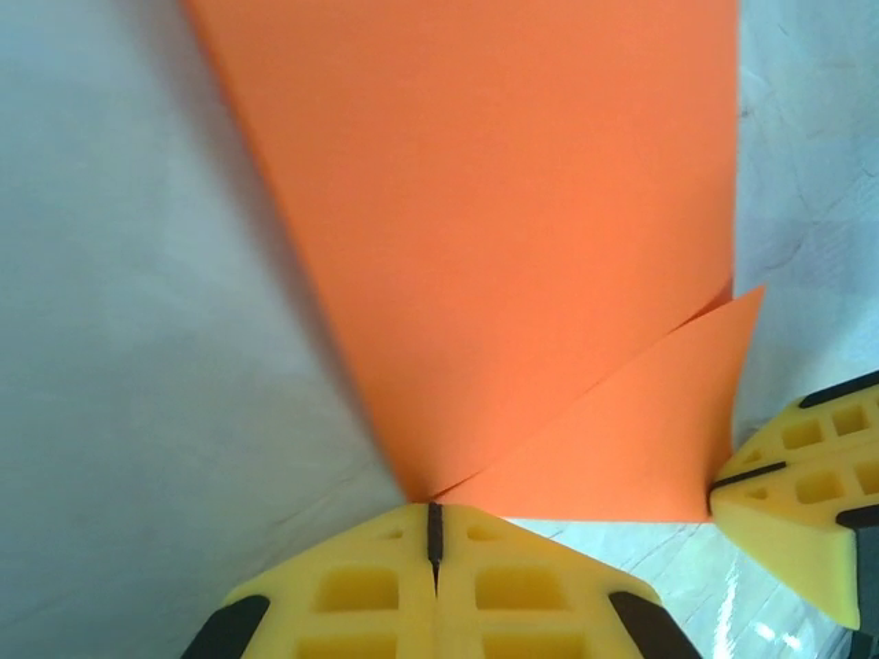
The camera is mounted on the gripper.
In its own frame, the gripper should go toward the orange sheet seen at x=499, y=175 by 1.0cm right and 5.7cm up.
